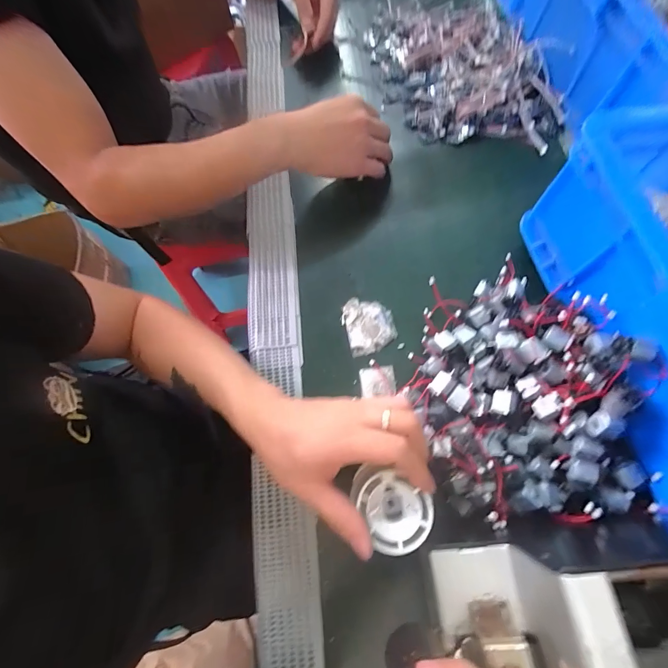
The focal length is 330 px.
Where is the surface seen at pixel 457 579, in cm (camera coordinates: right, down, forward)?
(8.5, 17.0, 22.9)

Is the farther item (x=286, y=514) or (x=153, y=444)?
(x=153, y=444)

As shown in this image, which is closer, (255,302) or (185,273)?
(255,302)

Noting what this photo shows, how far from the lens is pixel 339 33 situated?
1.710 ft

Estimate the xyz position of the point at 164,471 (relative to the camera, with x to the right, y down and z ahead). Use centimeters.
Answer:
(-21.2, 17.2, 41.3)

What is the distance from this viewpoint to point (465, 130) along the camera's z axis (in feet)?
1.450

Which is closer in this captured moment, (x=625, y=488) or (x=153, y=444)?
(x=625, y=488)

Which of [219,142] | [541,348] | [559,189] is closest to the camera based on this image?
[541,348]

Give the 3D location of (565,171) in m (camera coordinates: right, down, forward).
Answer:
(0.212, -0.148, 0.303)

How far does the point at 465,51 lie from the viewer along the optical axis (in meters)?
0.468

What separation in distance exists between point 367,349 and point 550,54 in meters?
0.453

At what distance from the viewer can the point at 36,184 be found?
0.551 m

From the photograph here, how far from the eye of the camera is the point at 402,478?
24.8cm

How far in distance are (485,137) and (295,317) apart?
1.145 feet

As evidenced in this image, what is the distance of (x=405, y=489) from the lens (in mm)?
248

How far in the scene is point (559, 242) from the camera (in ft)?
1.074

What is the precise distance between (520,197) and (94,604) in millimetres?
667

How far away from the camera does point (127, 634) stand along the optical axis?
355 mm

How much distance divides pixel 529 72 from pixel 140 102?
599mm

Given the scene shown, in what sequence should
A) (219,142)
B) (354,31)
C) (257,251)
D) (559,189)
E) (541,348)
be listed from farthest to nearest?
(354,31) → (257,251) → (219,142) → (559,189) → (541,348)

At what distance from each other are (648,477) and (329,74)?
27.28 inches

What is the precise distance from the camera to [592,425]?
0.871 ft

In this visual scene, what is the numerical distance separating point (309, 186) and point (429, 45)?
294 mm
